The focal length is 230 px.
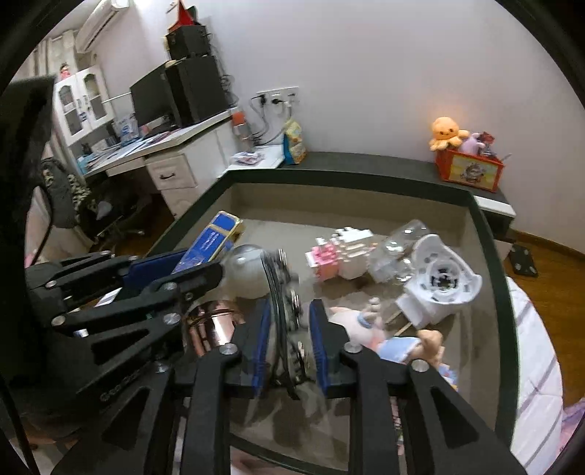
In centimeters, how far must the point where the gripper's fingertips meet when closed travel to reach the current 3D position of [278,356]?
3.5

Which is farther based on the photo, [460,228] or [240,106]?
[240,106]

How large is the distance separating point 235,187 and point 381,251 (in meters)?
0.18

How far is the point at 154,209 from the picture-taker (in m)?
1.87

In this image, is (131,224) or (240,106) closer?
(240,106)

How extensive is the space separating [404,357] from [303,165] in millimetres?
1066

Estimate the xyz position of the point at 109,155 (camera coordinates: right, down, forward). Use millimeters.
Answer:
(-1580, -840, 1389)

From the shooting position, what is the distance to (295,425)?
0.353ft

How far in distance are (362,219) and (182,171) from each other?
3.016 feet

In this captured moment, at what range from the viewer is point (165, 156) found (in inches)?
33.21

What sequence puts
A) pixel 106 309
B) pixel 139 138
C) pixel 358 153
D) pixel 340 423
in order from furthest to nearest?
1. pixel 139 138
2. pixel 358 153
3. pixel 340 423
4. pixel 106 309

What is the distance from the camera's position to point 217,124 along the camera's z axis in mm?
984

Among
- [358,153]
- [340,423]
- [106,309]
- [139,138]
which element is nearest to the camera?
[106,309]

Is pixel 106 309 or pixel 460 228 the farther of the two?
pixel 460 228

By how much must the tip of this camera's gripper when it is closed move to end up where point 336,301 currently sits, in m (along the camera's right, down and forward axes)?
(0.037, 0.003, 0.039)

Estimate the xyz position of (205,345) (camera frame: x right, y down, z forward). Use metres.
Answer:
(-0.047, 0.055, 0.115)

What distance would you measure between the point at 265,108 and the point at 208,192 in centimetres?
108.6

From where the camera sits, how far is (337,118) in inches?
38.62

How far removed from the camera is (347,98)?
2.915 ft

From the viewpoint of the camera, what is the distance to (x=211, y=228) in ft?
0.50

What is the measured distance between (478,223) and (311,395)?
7.43 inches

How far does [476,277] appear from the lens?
0.10m

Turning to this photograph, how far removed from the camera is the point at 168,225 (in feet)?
5.27

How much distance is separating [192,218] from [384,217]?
0.19m

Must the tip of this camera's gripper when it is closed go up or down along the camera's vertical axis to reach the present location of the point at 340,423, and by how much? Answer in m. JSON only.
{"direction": "down", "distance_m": 0.068}

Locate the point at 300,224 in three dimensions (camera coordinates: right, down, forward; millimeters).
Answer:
(14, -27, 240)

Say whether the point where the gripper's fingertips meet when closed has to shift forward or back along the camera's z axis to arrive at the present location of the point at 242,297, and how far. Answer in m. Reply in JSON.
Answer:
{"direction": "forward", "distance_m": 0.027}
